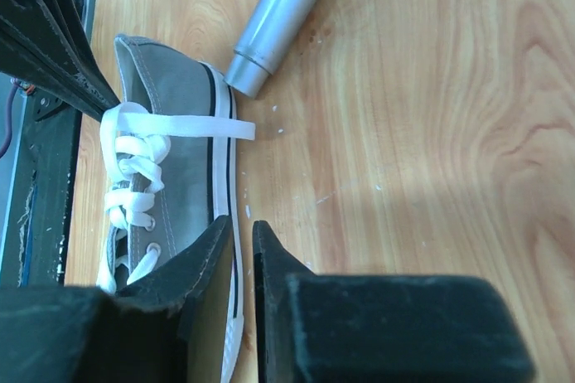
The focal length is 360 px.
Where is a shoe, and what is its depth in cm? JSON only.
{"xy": [177, 105], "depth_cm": 22.8}
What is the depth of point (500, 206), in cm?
15.5
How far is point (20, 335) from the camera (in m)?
0.03
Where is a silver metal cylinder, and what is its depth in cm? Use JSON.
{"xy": [287, 1], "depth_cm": 22.0}
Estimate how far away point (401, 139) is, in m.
0.19
